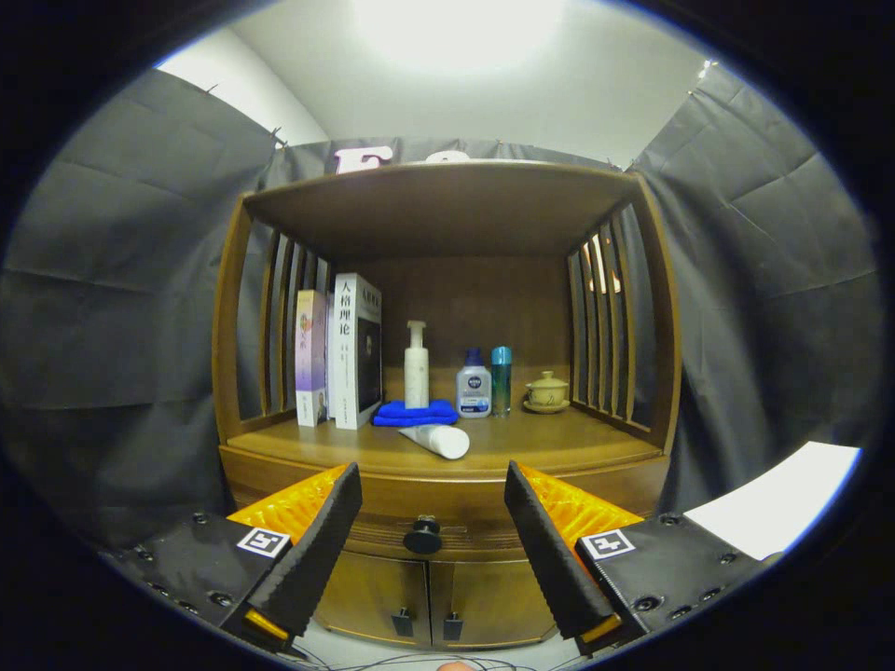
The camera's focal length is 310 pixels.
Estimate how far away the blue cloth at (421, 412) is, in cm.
50.2
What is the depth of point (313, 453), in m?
0.320
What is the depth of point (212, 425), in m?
0.678
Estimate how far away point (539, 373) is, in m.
0.635
